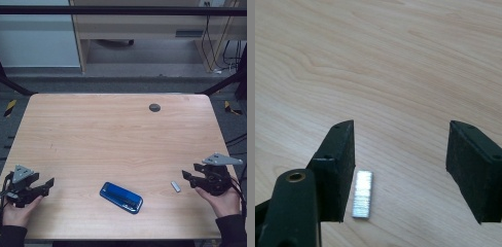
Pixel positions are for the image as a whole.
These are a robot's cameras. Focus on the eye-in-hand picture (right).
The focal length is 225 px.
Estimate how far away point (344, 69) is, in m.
0.255
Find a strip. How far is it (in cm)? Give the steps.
Pixel: (363, 195)
Endpoints: (360, 217), (364, 171)
Span in the image = sqrt((364 - 360)**2 + (217 - 171)**2) = 46 px
Real span ~ 3.4 cm
Depth = focal length * real span / span in the image = 225 * 3.4 / 46 = 16.6 cm
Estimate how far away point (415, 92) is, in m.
0.230
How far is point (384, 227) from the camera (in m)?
0.164
